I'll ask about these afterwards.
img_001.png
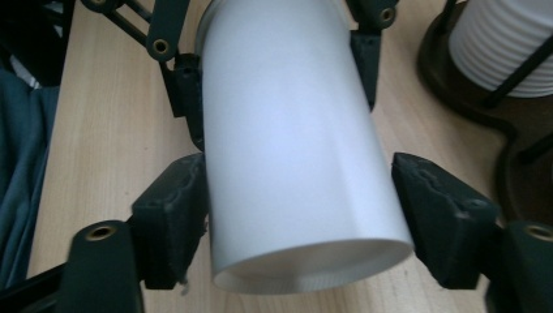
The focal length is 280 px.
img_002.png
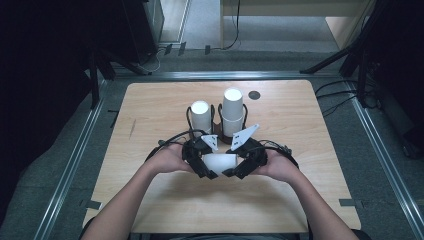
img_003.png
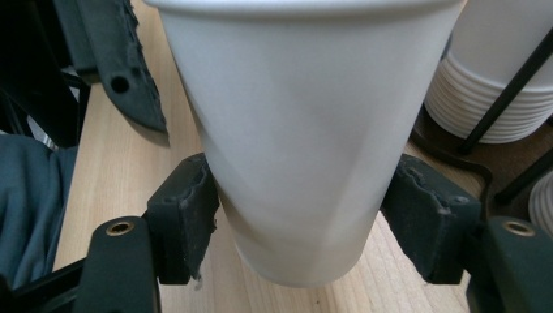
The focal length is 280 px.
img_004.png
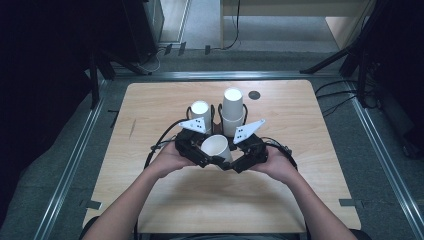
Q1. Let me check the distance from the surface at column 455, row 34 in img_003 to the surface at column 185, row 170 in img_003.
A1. Roughly 173 mm.

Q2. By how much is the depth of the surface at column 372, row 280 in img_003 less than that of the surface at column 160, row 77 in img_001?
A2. 61 mm.

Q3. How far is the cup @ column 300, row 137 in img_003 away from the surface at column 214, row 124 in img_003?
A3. Roughly 19 mm.

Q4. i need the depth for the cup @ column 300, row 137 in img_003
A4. Roughly 56 mm.

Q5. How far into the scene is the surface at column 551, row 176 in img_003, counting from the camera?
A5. Roughly 160 mm.

